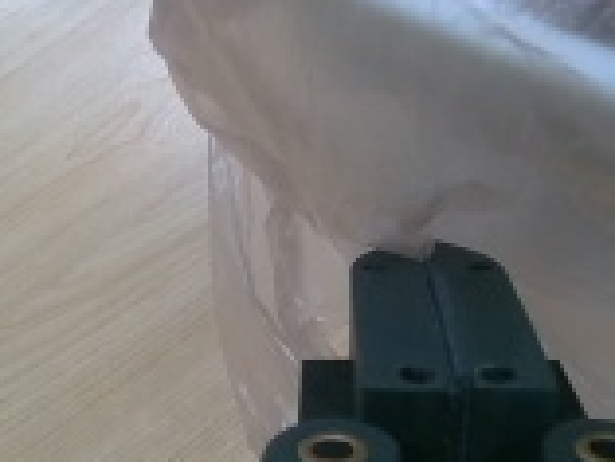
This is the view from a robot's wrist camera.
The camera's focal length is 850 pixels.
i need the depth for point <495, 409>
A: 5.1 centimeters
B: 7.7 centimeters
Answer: B: 7.7 centimeters
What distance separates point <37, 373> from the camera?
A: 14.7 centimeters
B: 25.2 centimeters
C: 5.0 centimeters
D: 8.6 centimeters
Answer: B: 25.2 centimeters
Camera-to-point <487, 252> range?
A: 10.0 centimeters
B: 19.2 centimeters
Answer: A: 10.0 centimeters
